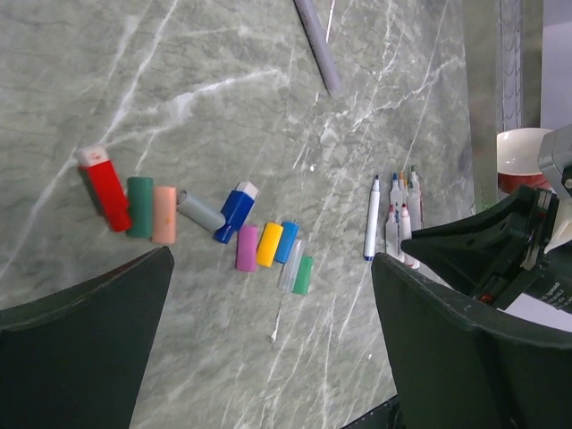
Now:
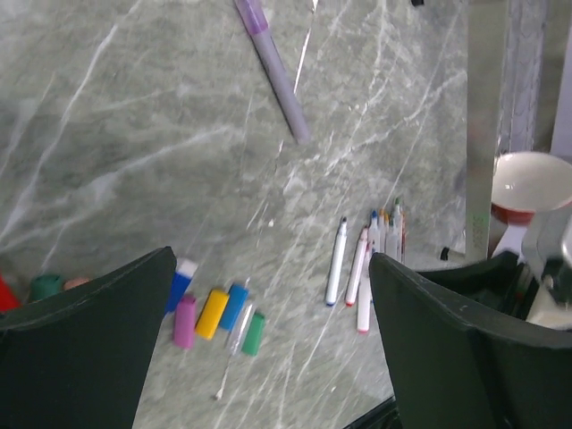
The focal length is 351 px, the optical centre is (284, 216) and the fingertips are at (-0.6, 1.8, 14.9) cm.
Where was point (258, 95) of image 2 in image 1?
[298, 46]
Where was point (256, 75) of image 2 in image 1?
[296, 28]
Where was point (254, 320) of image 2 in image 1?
[302, 260]
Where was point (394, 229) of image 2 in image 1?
[413, 192]
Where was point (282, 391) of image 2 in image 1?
[327, 346]
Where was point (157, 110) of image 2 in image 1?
[224, 44]
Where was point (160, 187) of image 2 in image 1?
[226, 113]
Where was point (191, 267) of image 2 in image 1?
[253, 190]
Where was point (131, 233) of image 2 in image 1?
[204, 152]
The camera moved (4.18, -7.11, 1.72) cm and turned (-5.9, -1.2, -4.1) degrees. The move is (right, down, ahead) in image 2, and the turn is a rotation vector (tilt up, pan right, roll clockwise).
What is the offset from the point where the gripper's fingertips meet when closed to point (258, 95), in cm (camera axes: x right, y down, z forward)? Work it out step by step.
Same point in image 1: (298, 46)
Lens distortion: small
Corrected for the turn = (298, 46) rotated by (5.9, 1.2, 4.1) degrees = (321, 0)
Shift in y = 0 − 95 = -95 px
Pixels from centre = 0 − 216 = -216 px
Depth = (focal length × move down − pixels from centre × move ahead) ÷ shift = (351 × (-7.11) − (-216) × 1.72) ÷ (-95) = (-2495.61 − (-371.52)) ÷ (-95) = -2124.09 ÷ (-95) = 22.4 cm
Right of the camera = (x − centre x) × depth ÷ focal length = (258 − 284) × 22.4 ÷ 351 = -1.7 cm
Down from the camera = (y − centre y) × depth ÷ focal length = (95 − 216) × 22.4 ÷ 351 = -7.7 cm
From the fingertips = (right, down, depth) − fingertips = (-1.7, -7.7, 22.4) − (-0.6, 1.8, 14.9) = (-1.1, -9.5, 7.5) cm
Would closing now pinch that exact spot? no
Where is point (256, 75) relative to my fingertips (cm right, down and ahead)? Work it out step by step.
Same point in image 1: (296, 28)
Lens distortion: small
Corrected for the turn = (296, 28) rotated by (5.9, 1.2, 4.1) degrees = (320, -20)
Shift in y = -20 − 75 = -95 px
Pixels from centre = -20 − 216 = -236 px
Depth = (focal length × move down − pixels from centre × move ahead) ÷ shift = (351 × (-7.11) − (-236) × 1.72) ÷ (-95) = (-2495.61 − (-405.92)) ÷ (-95) = -2089.69 ÷ (-95) = 22.0 cm
Right of the camera = (x − centre x) × depth ÷ focal length = (256 − 284) × 22.0 ÷ 351 = -1.8 cm
Down from the camera = (y − centre y) × depth ÷ focal length = (75 − 216) × 22.0 ÷ 351 = -8.8 cm
From the fingertips = (right, down, depth) − fingertips = (-1.8, -8.8, 22.0) − (-0.6, 1.8, 14.9) = (-1.2, -10.6, 7.1) cm
Would closing now pinch that exact spot? no
